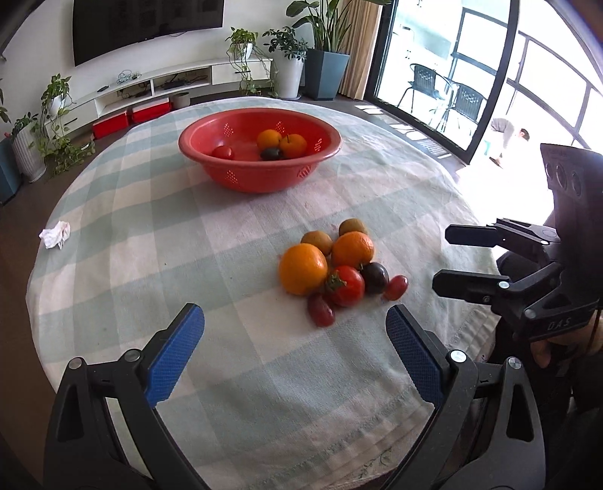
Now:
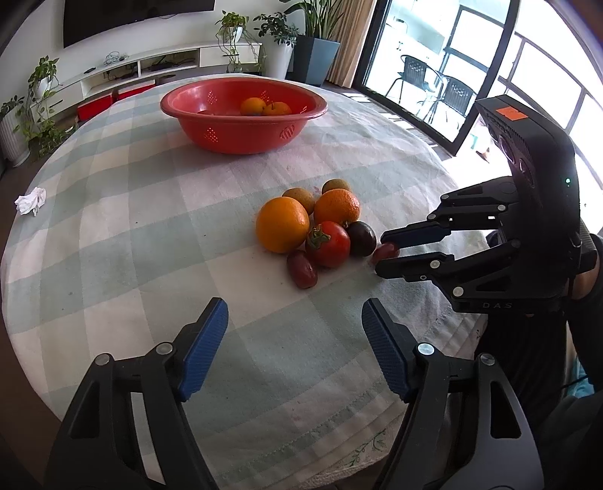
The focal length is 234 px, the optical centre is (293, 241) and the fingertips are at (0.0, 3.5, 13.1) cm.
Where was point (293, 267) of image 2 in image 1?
[313, 308]
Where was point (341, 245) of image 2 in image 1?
[356, 288]
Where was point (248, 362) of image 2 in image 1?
[273, 393]
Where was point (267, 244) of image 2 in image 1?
[289, 287]
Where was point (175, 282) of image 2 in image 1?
[206, 322]
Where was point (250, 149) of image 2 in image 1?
[270, 189]
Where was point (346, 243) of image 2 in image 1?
[360, 286]
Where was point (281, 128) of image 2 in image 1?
[298, 169]
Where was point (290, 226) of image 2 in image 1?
[310, 272]
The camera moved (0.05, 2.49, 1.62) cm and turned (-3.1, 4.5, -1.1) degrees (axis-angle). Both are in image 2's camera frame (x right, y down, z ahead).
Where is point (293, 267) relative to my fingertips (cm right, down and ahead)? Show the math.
Same point in image 1: (313, 308)
Lens distortion: too large to triangulate
Depth by eye ≈ 16.0 cm
Right of the camera = (x − centre x) × depth ÷ focal length = (293 − 293) × 16.0 ÷ 234 = 0.0 cm
Down from the camera = (y − centre y) × depth ÷ focal length = (267 − 241) × 16.0 ÷ 234 = 1.8 cm
Offset = (right, down, depth) − fingertips = (0.0, 1.8, 16.0) − (0.0, 3.5, 13.1) = (0.0, -1.7, 2.9) cm
Between the fingers? no
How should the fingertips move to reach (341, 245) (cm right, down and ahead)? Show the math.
Same point in image 1: (356, 288)
Lens distortion: too large to triangulate
Depth by eye ≈ 16.2 cm
Right of the camera = (x − centre x) × depth ÷ focal length = (341 − 293) × 16.2 ÷ 234 = 3.3 cm
Down from the camera = (y − centre y) × depth ÷ focal length = (245 − 241) × 16.2 ÷ 234 = 0.3 cm
Offset = (right, down, depth) − fingertips = (3.3, 0.3, 16.2) − (0.0, 3.5, 13.1) = (3.3, -3.2, 3.1) cm
Between the fingers? no
